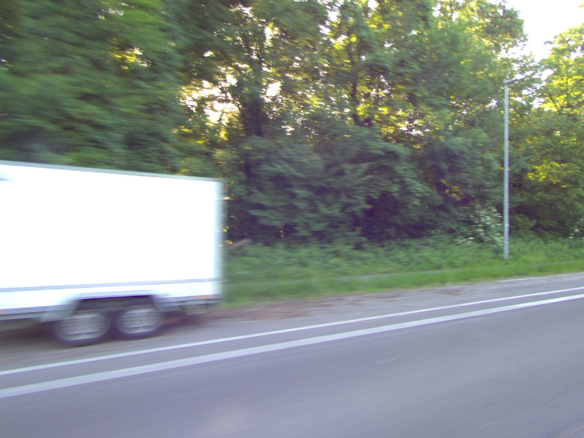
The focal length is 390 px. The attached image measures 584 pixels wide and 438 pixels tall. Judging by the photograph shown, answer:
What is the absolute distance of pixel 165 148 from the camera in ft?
43.9

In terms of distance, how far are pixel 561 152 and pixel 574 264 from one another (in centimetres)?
1048

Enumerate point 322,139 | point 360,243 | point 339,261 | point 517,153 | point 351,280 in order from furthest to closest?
point 517,153, point 360,243, point 322,139, point 339,261, point 351,280

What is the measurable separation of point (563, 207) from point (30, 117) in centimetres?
2778

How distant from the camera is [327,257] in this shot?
14884 millimetres

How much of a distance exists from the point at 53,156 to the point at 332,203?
33.1 ft

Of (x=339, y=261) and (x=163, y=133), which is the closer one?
(x=163, y=133)

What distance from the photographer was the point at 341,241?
52.0 feet

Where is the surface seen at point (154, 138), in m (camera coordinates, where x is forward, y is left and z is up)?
(13.32, 4.70, 2.65)

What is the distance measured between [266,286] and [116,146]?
18.9 ft

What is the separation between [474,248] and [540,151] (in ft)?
28.9

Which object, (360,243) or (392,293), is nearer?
(392,293)

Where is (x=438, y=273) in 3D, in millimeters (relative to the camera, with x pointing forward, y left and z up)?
(11734, -4508, -1606)

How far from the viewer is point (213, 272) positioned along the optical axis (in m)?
6.13

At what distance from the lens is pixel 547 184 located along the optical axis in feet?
76.1

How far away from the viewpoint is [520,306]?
23.4 feet

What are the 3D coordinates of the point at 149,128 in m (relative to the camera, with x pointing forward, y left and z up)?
(13.18, 4.83, 2.94)

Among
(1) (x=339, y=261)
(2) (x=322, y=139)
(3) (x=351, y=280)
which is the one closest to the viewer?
(3) (x=351, y=280)

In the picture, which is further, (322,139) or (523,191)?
(523,191)

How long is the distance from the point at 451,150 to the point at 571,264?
675 cm

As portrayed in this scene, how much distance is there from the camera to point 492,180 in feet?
69.9

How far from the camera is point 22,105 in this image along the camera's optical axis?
8696mm

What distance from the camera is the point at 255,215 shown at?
55.8 feet
